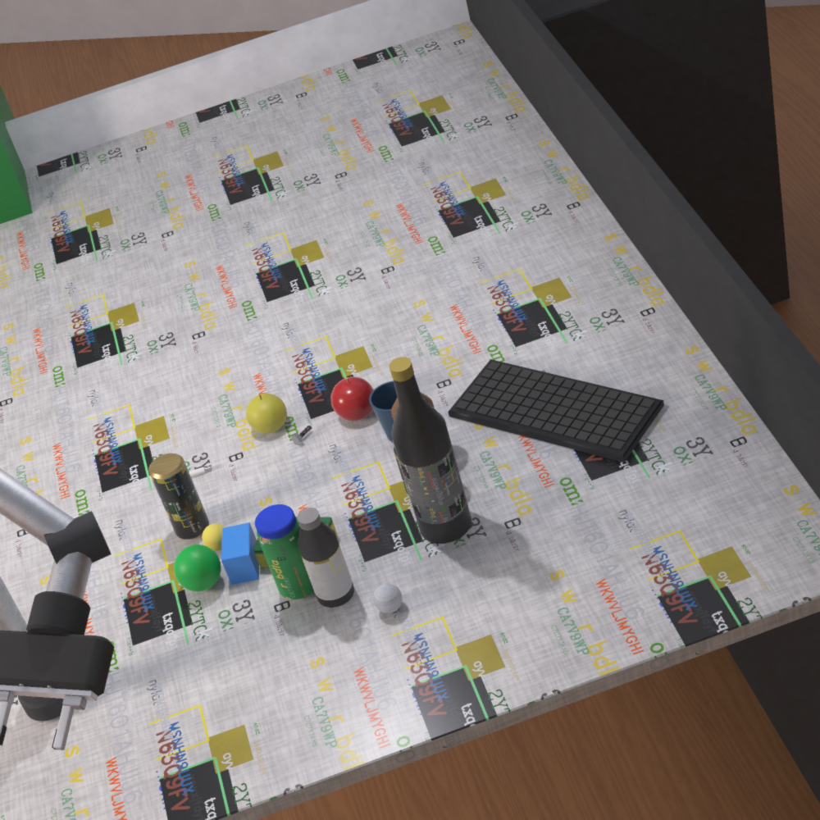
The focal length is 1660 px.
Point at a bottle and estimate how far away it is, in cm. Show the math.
Location: (427, 461)
Endpoints: (397, 457), (450, 442)
Size in the image = √((450 − 397)² + (457 − 442)²) = 55 px
True size ≈ 7.4 cm
Distance from the camera = focal length × true size / size in the image = 1660 × 7.4 / 55 = 223.3 cm
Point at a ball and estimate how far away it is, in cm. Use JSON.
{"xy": [213, 536], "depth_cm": 240.6}
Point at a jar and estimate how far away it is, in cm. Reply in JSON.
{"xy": [283, 550], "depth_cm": 225.3}
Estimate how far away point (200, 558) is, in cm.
233.7
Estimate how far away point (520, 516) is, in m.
2.352
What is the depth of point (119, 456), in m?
2.647
